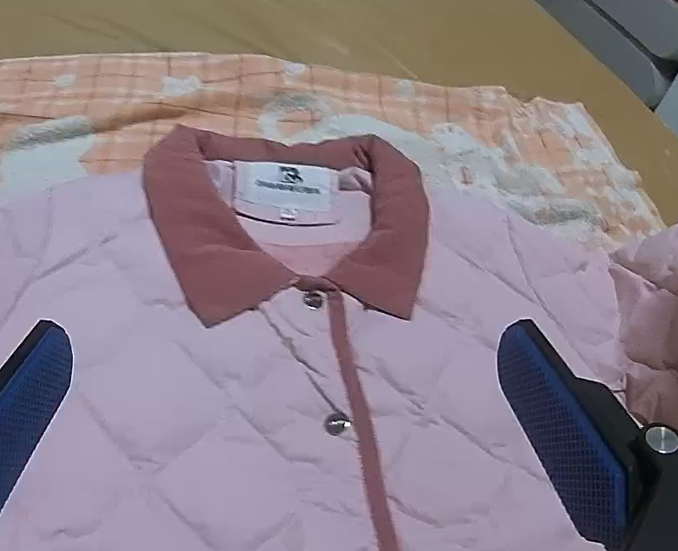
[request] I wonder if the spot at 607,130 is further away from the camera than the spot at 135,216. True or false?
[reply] true
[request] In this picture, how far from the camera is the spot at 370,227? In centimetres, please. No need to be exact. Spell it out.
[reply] forty-three centimetres
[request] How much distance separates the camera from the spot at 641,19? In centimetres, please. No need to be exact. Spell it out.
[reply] one hundred thirty-two centimetres
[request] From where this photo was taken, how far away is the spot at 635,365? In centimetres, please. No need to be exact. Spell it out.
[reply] thirty-nine centimetres
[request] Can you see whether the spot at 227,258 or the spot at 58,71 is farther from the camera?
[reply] the spot at 58,71
